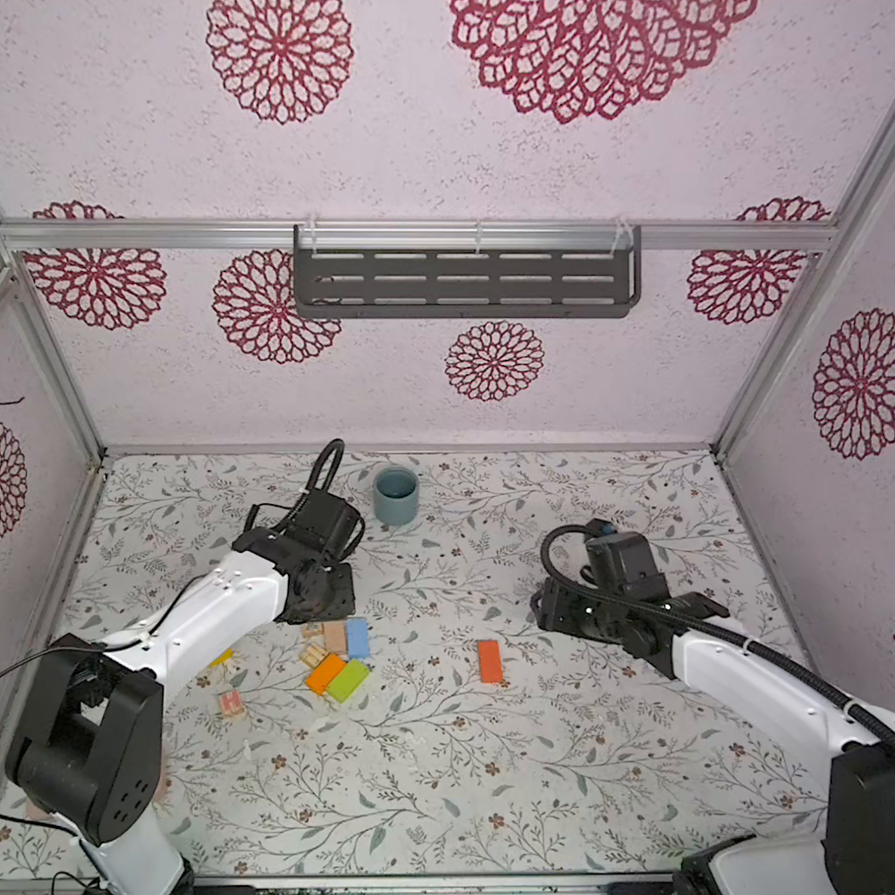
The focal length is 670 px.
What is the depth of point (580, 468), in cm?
121.8
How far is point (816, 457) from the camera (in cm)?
102.7
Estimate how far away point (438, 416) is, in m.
1.246
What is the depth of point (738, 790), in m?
0.851
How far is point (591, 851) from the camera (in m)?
0.808
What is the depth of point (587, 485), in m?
1.191
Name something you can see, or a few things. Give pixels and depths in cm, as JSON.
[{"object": "teal cup", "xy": [396, 501], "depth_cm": 110.4}, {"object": "orange rectangular block", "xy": [329, 668], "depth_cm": 95.6}, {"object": "green rectangular block", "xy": [344, 686], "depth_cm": 93.6}]
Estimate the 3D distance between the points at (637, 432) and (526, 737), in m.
0.662
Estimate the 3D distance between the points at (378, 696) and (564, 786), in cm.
26.9
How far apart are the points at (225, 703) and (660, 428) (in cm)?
92.6
